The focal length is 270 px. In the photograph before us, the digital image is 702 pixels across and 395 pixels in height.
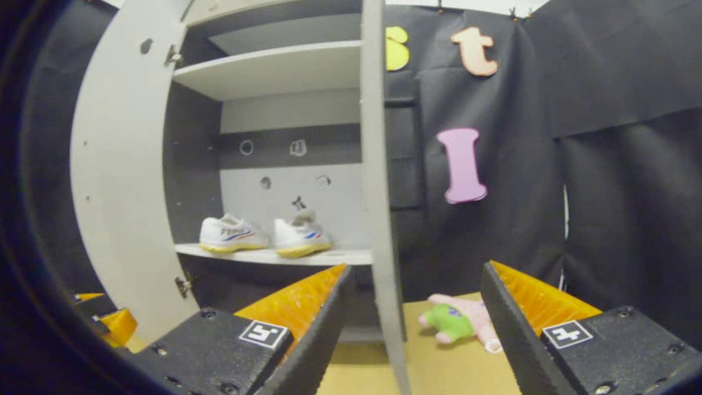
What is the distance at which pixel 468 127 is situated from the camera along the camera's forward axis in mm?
864

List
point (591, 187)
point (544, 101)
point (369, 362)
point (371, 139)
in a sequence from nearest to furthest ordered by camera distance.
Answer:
1. point (371, 139)
2. point (369, 362)
3. point (591, 187)
4. point (544, 101)

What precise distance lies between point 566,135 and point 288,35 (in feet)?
3.46

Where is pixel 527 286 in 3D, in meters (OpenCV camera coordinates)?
(0.081, 0.053, 0.101)

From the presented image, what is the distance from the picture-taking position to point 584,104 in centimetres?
59.8

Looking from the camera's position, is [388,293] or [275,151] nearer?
[388,293]

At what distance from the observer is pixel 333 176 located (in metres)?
0.72

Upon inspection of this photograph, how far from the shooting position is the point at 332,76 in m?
0.60

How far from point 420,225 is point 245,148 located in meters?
0.65

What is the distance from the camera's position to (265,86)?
25.30 inches

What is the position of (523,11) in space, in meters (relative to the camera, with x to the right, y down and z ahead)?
(0.798, -1.047, 0.784)

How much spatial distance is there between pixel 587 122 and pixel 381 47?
915 millimetres

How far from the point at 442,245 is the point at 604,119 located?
30.81 inches

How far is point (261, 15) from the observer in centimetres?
48.6

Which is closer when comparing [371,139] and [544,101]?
[371,139]

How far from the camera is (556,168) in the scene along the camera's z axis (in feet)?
2.63

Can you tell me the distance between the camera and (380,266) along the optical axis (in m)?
0.18

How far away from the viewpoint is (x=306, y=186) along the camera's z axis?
2.392ft

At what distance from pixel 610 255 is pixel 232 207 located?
1.29 m

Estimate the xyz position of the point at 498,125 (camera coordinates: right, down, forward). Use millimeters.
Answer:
(548, -301, 846)

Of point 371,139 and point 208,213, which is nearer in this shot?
point 371,139

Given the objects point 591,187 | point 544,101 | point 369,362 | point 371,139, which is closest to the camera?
point 371,139

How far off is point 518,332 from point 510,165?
96.5 cm
